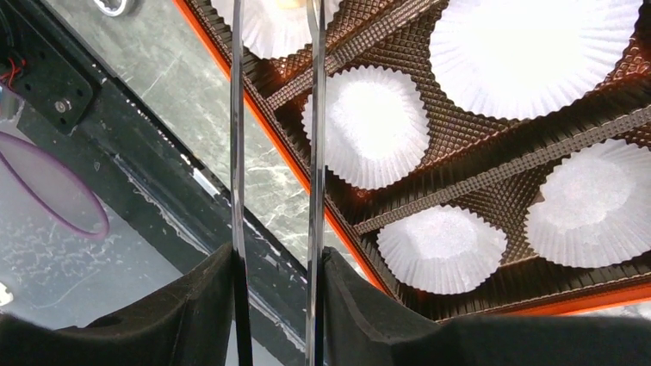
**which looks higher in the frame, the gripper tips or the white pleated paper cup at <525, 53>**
the white pleated paper cup at <525, 53>

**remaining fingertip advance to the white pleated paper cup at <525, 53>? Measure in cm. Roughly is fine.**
12

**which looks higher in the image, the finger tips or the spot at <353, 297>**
the finger tips

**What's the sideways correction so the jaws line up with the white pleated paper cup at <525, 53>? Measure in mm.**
right: 140

